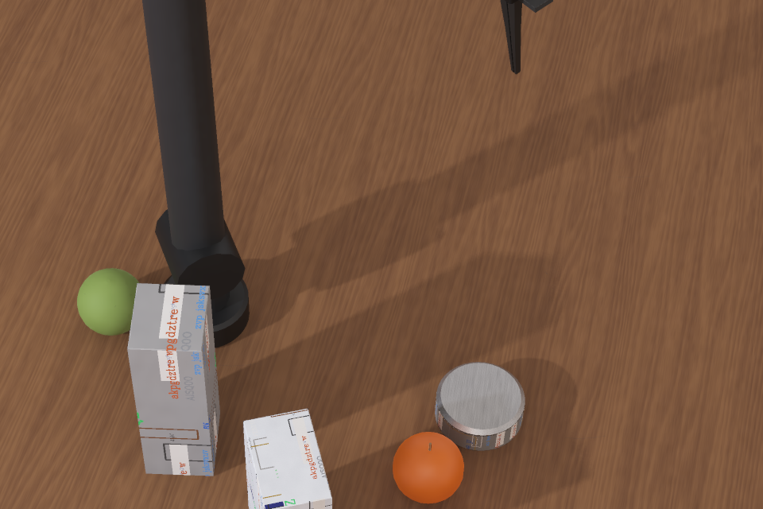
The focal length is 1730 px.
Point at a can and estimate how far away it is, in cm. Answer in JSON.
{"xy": [479, 406], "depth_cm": 164.1}
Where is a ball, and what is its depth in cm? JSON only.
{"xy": [107, 301], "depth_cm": 167.7}
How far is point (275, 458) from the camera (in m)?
1.47
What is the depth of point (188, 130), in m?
1.49
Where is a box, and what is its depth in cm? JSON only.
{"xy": [175, 378], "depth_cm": 150.1}
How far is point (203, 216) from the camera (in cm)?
158.7
